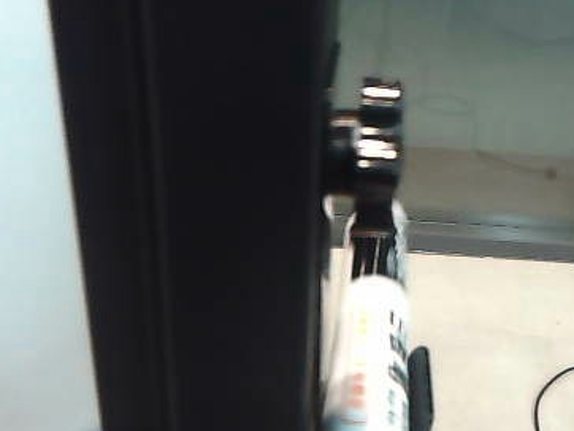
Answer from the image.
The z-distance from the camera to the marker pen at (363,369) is 4.7 inches.
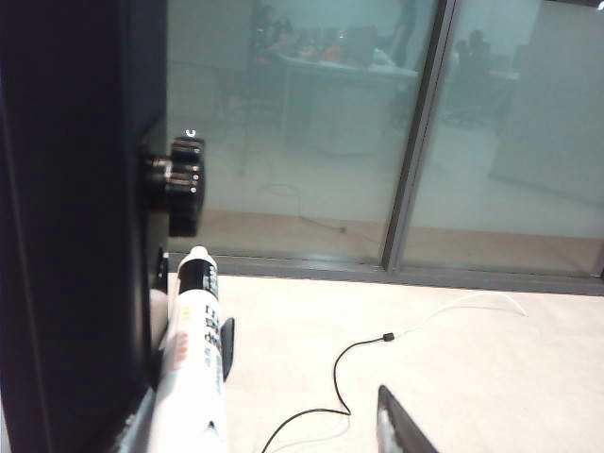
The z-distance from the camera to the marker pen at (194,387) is 3.9 inches.
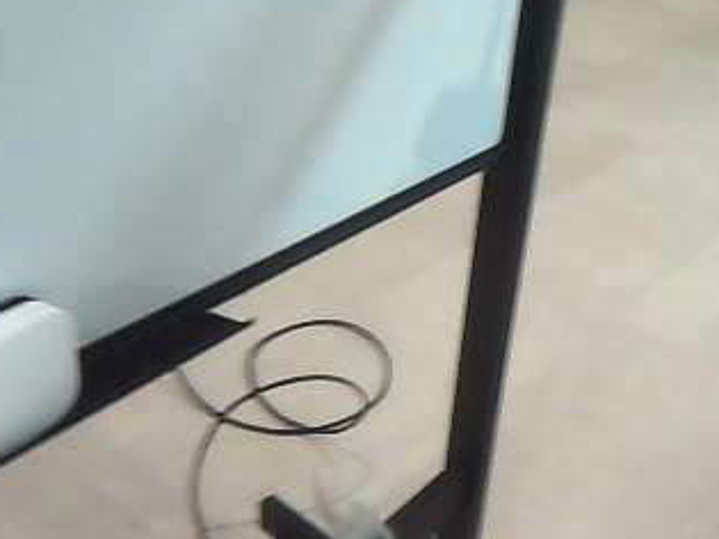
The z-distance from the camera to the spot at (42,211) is 19.0 inches.
